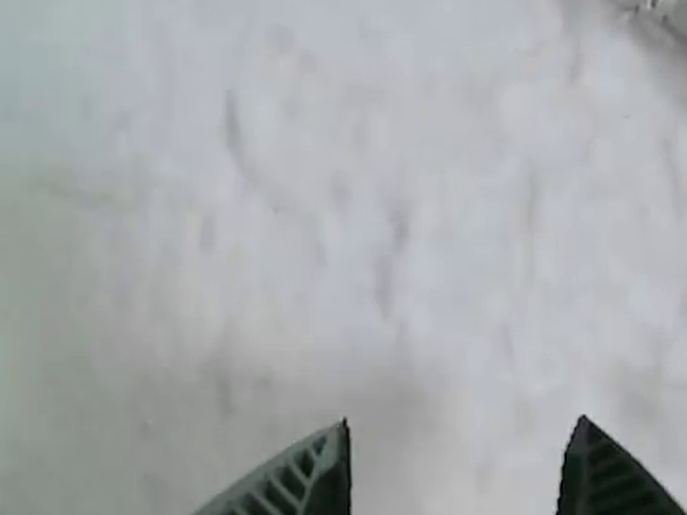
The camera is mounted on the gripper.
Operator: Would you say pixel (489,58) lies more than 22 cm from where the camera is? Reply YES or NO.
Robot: NO
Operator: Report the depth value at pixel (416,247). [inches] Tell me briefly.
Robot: Measured from the camera, pixel (416,247) is 6.3 in away.
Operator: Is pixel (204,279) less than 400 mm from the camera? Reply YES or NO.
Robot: YES
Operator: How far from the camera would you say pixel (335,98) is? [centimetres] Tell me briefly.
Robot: Pixel (335,98) has a depth from the camera of 17.0 cm.
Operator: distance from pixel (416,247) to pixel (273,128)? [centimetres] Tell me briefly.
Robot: Measured in 3D, the distance from pixel (416,247) to pixel (273,128) is 4.2 cm.
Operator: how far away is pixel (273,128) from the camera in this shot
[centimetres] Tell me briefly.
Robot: The range from the camera to pixel (273,128) is 17.1 cm.
